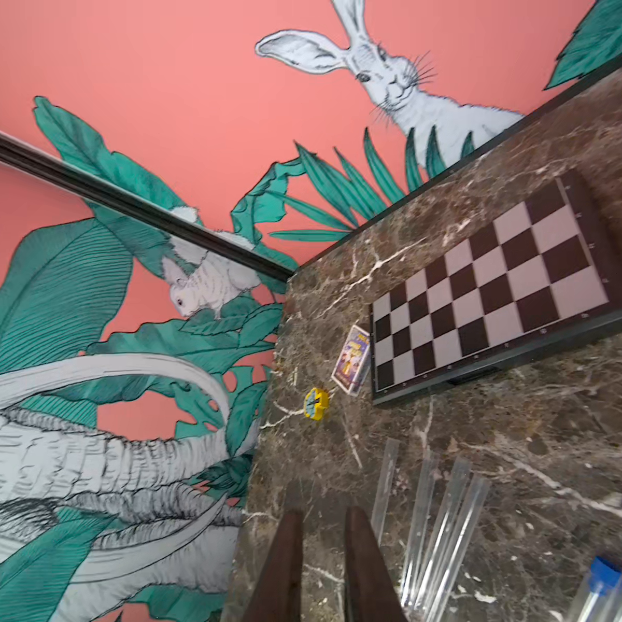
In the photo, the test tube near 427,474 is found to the right of the gripper.
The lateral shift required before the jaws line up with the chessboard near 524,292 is 186 mm to the right.
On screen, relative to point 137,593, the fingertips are higher.
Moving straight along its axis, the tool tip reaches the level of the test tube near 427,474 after 207 mm.
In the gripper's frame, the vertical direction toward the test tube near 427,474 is down.
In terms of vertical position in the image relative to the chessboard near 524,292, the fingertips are further down.
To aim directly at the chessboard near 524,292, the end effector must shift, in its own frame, down.
